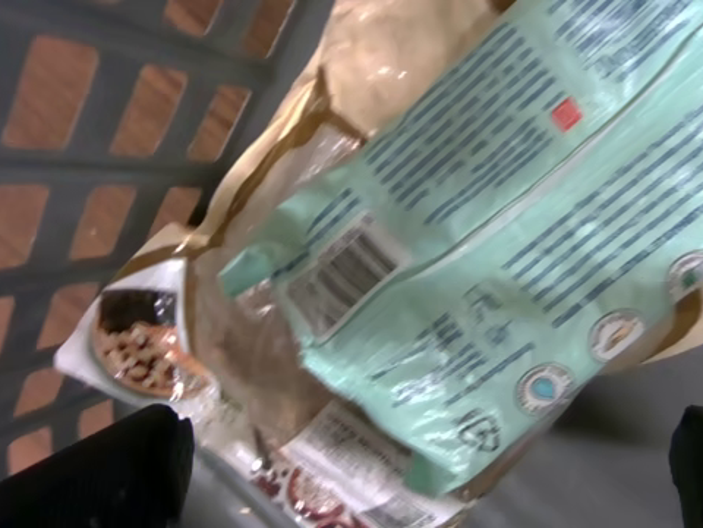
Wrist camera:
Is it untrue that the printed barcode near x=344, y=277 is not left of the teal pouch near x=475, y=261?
yes
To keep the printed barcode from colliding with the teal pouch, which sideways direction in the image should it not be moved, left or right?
right
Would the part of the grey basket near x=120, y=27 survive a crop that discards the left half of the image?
no
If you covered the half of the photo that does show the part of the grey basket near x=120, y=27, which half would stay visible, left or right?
right
